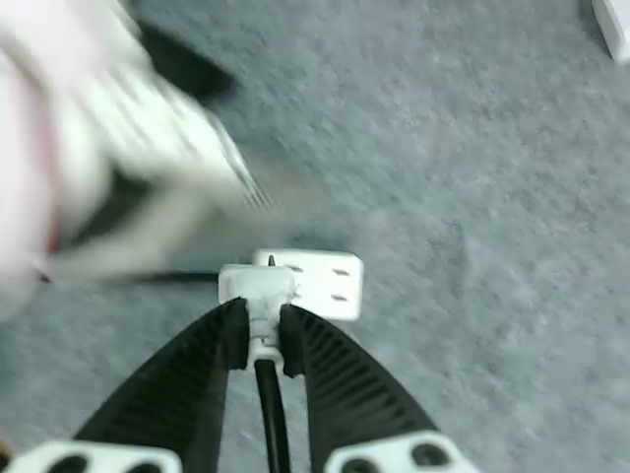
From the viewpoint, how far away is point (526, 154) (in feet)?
0.85

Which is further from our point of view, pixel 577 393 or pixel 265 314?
pixel 577 393

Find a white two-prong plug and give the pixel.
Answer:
(255,284)

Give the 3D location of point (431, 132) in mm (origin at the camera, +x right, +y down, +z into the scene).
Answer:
(72, -58, 263)

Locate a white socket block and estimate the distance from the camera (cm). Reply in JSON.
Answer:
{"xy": [326, 282], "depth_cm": 20.6}

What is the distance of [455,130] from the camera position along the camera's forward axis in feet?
0.86

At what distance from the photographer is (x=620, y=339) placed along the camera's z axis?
0.735ft

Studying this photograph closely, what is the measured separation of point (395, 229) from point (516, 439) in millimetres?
117

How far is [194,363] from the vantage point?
0.10 m

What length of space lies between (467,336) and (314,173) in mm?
119

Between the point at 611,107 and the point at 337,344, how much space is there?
0.823 feet

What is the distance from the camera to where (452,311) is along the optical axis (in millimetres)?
229

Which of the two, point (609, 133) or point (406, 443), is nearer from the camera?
point (406, 443)

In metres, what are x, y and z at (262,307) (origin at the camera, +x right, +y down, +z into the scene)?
(-0.014, 0.022, 0.132)

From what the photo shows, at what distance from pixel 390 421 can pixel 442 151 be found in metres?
0.20

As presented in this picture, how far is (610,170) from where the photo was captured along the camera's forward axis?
0.25 m

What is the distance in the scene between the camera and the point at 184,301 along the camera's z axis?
0.23 m

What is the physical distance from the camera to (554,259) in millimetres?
241

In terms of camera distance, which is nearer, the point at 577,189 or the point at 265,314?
the point at 265,314
